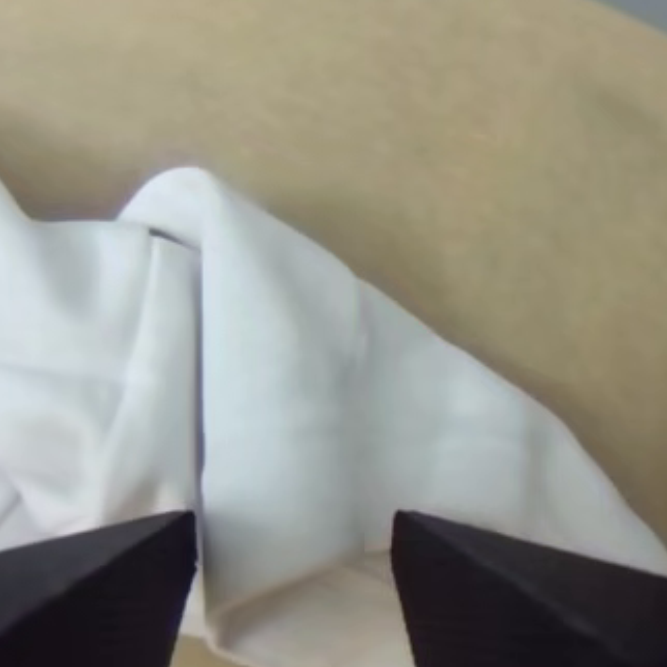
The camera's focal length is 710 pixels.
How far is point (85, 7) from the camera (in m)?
0.189
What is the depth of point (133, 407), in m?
0.129
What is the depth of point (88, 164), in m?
0.177
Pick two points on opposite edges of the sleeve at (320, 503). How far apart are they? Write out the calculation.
Real size ≈ 7.9 cm
Edge pixels: (216, 650), (440, 336)
Size in the image = √((440 − 216)² + (650 − 336)²) = 386 px
